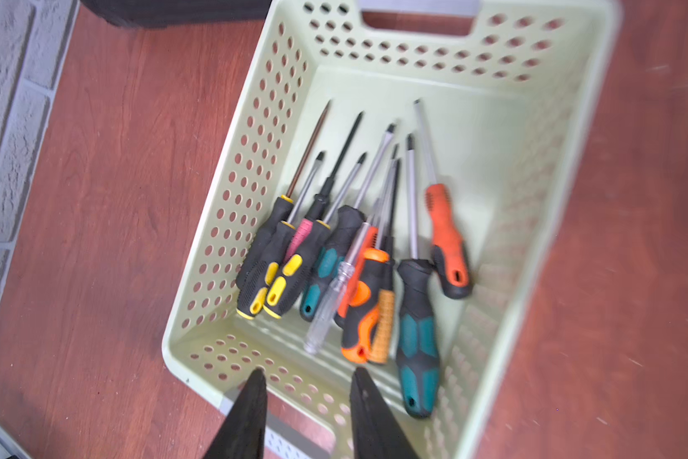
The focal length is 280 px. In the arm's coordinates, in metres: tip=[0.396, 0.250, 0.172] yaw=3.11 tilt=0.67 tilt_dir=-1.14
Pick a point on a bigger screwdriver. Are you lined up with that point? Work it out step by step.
Bigger screwdriver: at (351, 217)
Going straight down, the gripper lands at: (369, 321)
Gap right in the image: about -0.017 m
Gap up in the image: about 0.076 m
Image right, in the arm's axes = (cos(yaw), sin(yaw)) = (cos(3.11), sin(3.11)) = (-1.000, 0.032)
Image up, in the arm's axes = (-sin(yaw), cos(yaw)) = (-0.032, -1.000)
Move = gap right * image right + gap up * image up = -0.017 * (-1.000, 0.032) + 0.076 * (-0.032, -1.000) = (0.015, -0.077) m
Goal = tip + move = (0.396, 0.250) + (0.015, -0.077) = (0.411, 0.173) m
Distance to move = sqrt(0.015^2 + (-0.077)^2) = 0.078 m
Lined up (within 0.02 m)? 0.078 >= 0.02, so no
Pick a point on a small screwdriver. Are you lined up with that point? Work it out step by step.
Small screwdriver: at (262, 274)
Going straight down, the gripper lands at: (369, 321)
Gap right in the image: about -0.092 m
Gap up in the image: about 0.030 m
Image right, in the arm's axes = (cos(yaw), sin(yaw)) = (cos(3.11), sin(3.11)) = (-1.000, 0.032)
Image up, in the arm's axes = (-sin(yaw), cos(yaw)) = (-0.032, -1.000)
Move = gap right * image right + gap up * image up = -0.092 * (-1.000, 0.032) + 0.030 * (-0.032, -1.000) = (0.091, -0.033) m
Goal = tip + move = (0.396, 0.250) + (0.091, -0.033) = (0.487, 0.217) m
Distance to move = sqrt(0.091^2 + (-0.033)^2) = 0.097 m
Lined up (within 0.02 m)? 0.097 >= 0.02, so no
